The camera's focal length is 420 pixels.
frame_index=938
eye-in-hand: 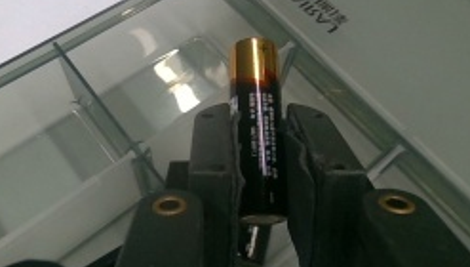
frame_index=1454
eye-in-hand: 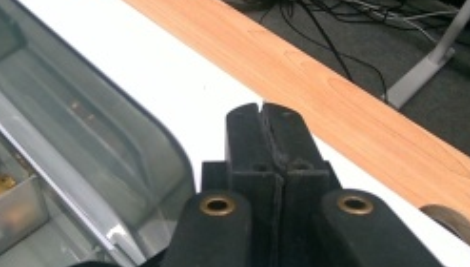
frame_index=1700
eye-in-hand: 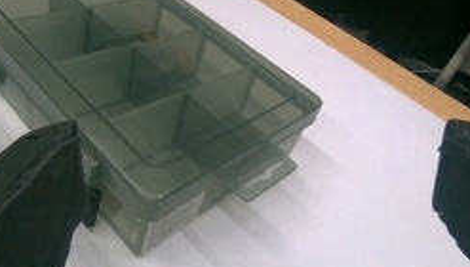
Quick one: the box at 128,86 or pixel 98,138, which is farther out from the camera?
The box at 128,86.
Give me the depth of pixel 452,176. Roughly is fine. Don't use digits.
Nine centimetres.
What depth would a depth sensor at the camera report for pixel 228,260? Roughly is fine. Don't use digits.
Twenty-one centimetres.
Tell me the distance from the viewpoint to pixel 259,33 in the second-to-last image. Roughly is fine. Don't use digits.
Forty centimetres.
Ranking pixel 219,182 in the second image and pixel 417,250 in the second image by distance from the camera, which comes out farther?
Pixel 219,182 in the second image.
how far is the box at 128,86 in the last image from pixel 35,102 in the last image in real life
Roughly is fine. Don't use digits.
Seven centimetres.
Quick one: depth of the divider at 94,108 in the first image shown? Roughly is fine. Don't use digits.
Fourteen centimetres.
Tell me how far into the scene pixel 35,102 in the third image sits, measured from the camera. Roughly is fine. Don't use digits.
Twenty centimetres.
